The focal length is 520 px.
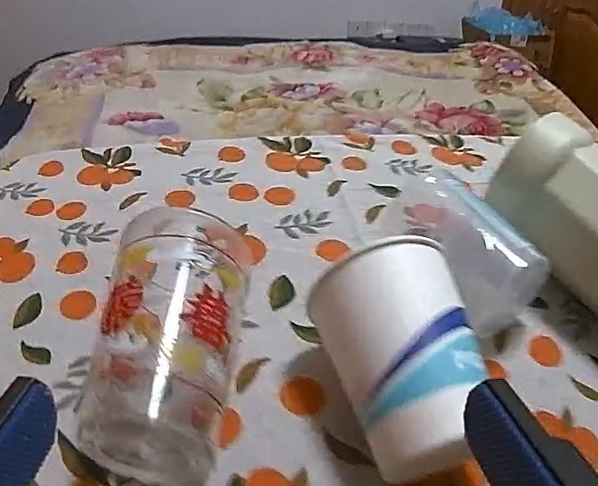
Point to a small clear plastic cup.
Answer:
(490, 258)

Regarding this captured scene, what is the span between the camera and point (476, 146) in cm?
42.9

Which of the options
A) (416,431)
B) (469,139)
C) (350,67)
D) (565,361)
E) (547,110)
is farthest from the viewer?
(350,67)

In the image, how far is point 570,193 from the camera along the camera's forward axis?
25.7 cm

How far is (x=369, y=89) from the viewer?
116.7 cm

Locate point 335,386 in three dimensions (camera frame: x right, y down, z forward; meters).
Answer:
(0.017, 0.067, 0.234)

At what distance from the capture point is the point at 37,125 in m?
0.89

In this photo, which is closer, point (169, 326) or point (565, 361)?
point (169, 326)

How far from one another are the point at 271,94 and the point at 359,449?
38.77 inches

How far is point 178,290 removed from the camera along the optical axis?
19.5 centimetres

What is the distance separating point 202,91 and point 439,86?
580mm

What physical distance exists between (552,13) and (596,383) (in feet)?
6.78

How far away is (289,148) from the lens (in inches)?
15.55

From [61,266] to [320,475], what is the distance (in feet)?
0.61

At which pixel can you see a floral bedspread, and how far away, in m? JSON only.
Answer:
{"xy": [291, 91], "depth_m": 1.112}

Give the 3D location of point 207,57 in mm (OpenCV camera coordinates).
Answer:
(-225, -468, 1236)

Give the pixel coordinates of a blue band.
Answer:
[396,352]

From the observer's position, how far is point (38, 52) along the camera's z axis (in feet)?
6.19

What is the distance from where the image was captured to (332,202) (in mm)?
347

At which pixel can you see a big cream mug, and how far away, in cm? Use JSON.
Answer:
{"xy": [595, 230], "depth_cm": 24.7}

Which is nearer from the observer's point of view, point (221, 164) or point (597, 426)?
point (597, 426)
